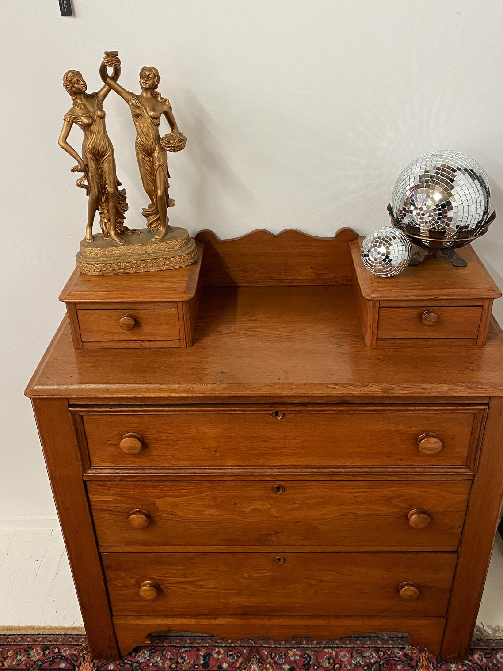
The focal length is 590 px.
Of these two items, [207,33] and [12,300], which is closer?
[207,33]

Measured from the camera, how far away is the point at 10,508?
210 cm

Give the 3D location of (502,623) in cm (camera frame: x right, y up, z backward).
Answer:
(73, -84, -176)

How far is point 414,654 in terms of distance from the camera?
169 centimetres

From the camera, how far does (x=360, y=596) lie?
5.16 ft

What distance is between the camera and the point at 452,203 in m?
1.29

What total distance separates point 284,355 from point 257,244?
0.39 meters

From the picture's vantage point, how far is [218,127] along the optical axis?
146 cm

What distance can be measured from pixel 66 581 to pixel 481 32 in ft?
6.43

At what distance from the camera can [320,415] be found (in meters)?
1.31

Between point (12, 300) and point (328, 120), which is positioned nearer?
point (328, 120)

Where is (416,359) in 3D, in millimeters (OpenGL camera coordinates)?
(373, -53, -1328)

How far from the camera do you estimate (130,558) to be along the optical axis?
1529 mm

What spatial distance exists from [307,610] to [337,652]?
7.7 inches

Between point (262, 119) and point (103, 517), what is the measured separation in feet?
3.48

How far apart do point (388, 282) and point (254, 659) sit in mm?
1118

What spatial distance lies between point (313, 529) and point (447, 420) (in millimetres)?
436

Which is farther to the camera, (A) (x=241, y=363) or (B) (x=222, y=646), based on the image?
(B) (x=222, y=646)

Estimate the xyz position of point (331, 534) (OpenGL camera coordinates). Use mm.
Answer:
(198, -489, -1477)

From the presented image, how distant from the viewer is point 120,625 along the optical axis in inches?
64.6

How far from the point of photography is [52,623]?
181 cm
